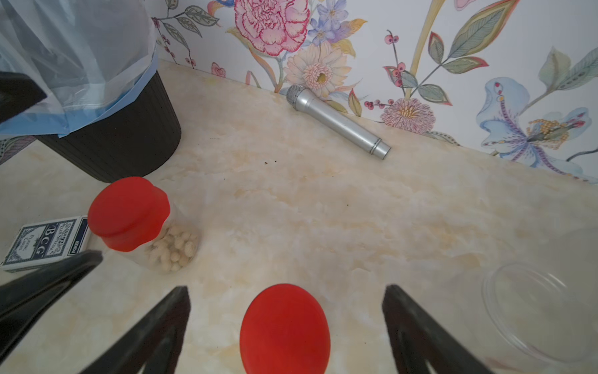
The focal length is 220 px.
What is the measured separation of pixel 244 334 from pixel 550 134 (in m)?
0.494

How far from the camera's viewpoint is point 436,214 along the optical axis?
0.362 m

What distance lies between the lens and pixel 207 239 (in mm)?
337

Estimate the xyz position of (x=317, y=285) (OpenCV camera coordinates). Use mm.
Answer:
(23, 122, 306)

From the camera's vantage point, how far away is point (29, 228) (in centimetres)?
31.8

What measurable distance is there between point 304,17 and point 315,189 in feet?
0.904

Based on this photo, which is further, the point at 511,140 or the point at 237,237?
the point at 511,140

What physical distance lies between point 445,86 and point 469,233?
0.215m

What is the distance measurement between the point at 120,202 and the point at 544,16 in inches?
20.36

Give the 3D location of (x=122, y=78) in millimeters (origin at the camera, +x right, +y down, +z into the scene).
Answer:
(-219, -125, 258)

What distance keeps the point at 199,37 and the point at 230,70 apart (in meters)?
0.092

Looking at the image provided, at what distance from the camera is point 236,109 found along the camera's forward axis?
19.28 inches

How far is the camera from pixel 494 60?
31.9 cm

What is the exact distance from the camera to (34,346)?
0.861ft

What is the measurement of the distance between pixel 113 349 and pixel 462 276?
0.376 meters

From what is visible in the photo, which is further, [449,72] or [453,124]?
[453,124]

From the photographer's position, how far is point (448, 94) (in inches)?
14.70

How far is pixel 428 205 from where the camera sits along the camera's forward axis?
37.0 centimetres

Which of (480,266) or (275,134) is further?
(275,134)

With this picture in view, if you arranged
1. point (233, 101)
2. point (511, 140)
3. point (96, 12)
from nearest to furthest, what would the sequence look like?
point (96, 12)
point (511, 140)
point (233, 101)

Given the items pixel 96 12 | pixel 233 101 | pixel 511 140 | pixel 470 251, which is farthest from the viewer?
pixel 233 101

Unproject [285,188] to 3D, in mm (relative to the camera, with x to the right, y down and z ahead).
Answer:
(-25, 2, 383)

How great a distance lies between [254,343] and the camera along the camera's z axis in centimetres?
15.6
